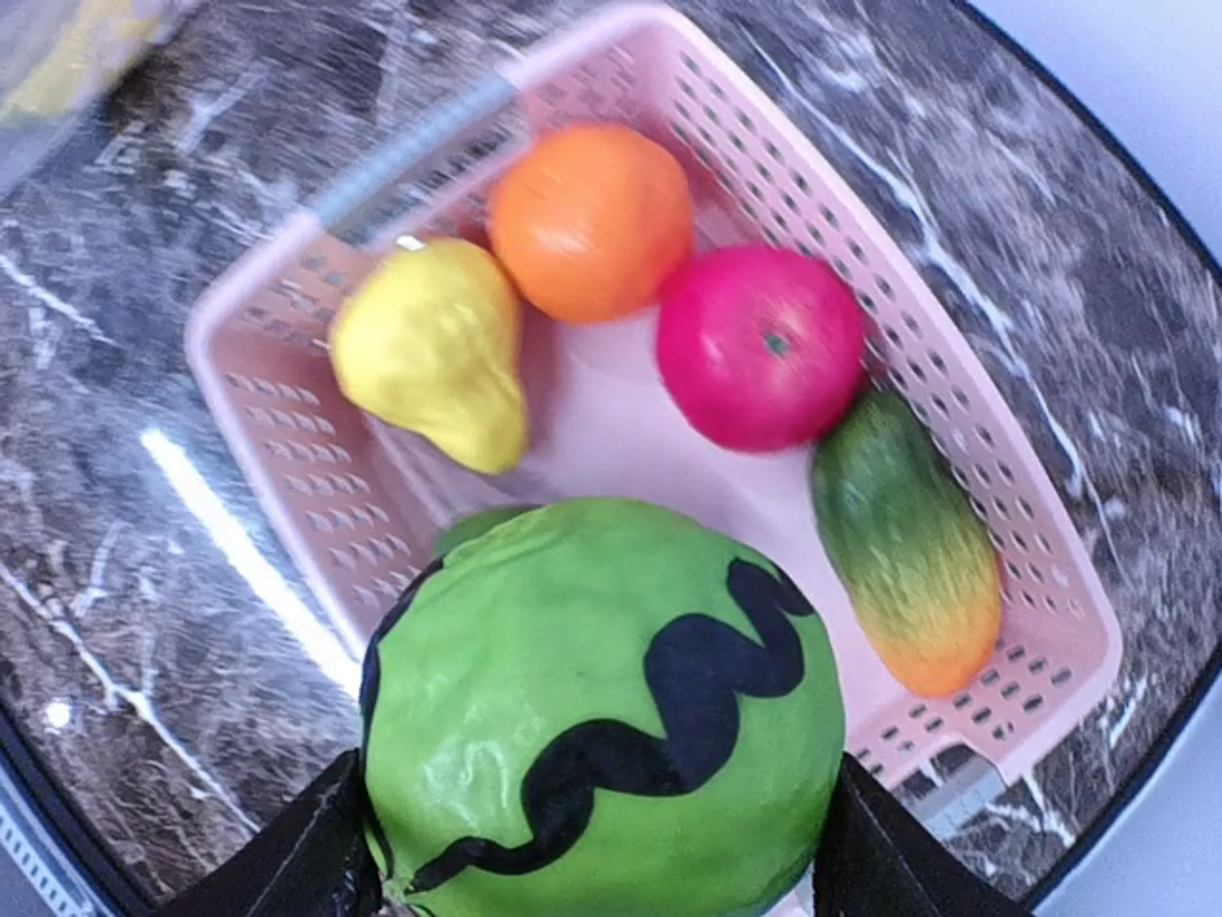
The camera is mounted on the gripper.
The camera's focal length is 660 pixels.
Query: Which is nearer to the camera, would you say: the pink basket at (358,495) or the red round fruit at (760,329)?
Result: The red round fruit
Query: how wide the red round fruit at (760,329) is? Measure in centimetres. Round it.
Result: 7 centimetres
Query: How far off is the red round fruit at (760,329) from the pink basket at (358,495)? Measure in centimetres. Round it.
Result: 16 centimetres
